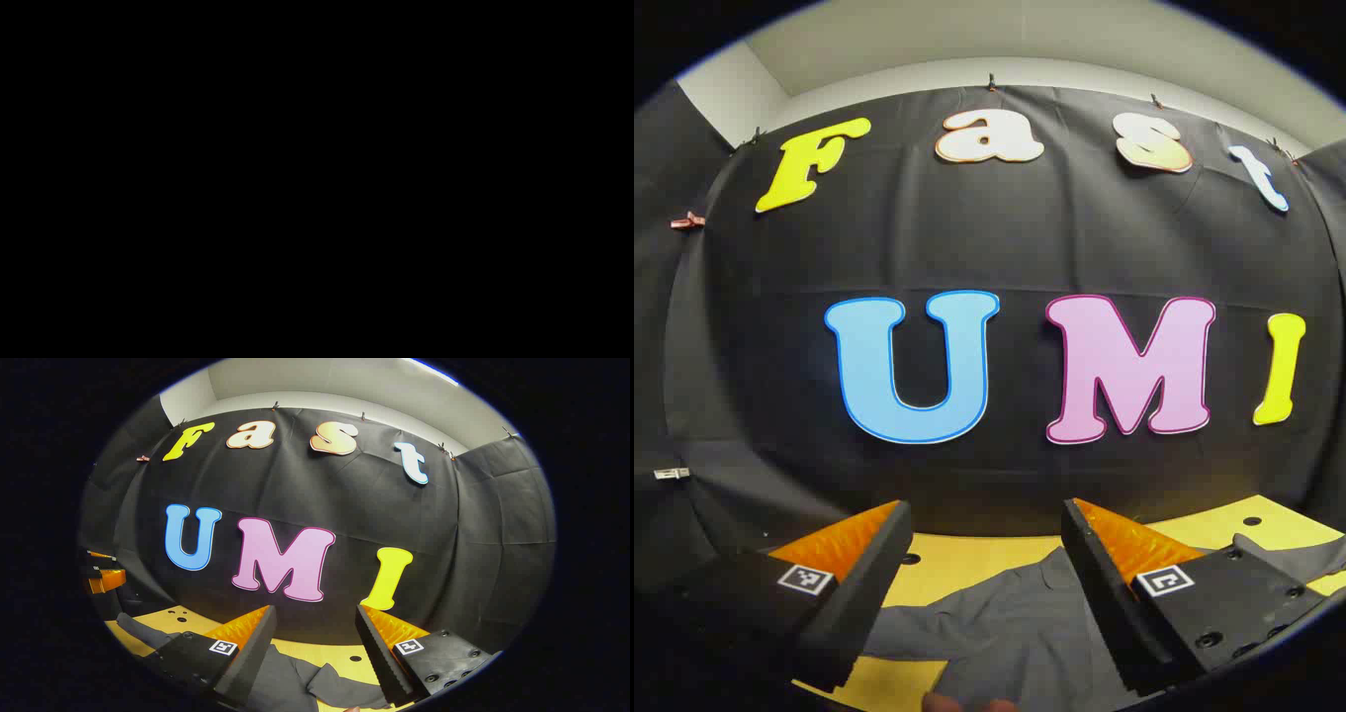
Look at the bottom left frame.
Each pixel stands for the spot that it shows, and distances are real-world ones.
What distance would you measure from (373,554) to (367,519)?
146 mm

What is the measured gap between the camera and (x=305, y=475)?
58.3 centimetres

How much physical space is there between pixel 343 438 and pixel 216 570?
85.8 cm

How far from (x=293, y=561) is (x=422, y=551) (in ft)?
1.754

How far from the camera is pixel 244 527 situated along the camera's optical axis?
0.541 m

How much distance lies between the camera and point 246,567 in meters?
0.542

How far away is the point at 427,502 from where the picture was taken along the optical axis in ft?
1.952

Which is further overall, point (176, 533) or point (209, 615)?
point (209, 615)

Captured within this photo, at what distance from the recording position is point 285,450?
23.21 inches

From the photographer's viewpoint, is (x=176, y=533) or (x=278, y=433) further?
(x=278, y=433)

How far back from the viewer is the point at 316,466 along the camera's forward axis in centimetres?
58.9

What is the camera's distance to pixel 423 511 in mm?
589

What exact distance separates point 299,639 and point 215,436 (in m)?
1.206

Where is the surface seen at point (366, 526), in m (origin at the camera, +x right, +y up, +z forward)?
(0.190, 0.032, 0.567)

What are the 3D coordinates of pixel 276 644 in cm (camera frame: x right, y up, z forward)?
(-17.6, -56.1, 55.8)

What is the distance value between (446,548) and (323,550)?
1.978 feet

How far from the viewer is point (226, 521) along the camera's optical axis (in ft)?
1.775

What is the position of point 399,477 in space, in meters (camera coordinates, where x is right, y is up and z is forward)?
(0.374, 0.291, 0.600)

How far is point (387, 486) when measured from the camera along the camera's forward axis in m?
0.591

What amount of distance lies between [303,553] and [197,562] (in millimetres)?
446
